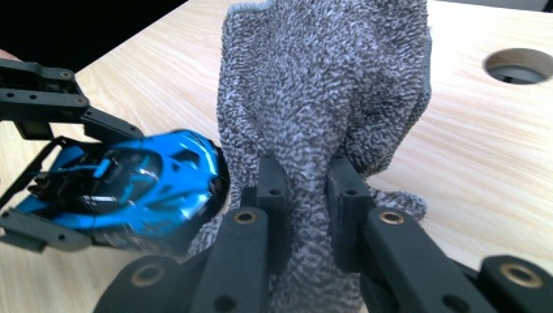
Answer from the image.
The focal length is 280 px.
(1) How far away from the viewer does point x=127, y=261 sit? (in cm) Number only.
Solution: 22.6
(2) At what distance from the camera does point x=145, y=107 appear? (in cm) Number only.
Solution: 36.0
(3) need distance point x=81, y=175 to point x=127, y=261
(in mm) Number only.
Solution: 102
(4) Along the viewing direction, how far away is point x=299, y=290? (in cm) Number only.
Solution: 8.1
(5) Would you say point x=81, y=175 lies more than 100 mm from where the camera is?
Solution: Yes.
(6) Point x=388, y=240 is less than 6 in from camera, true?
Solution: Yes.
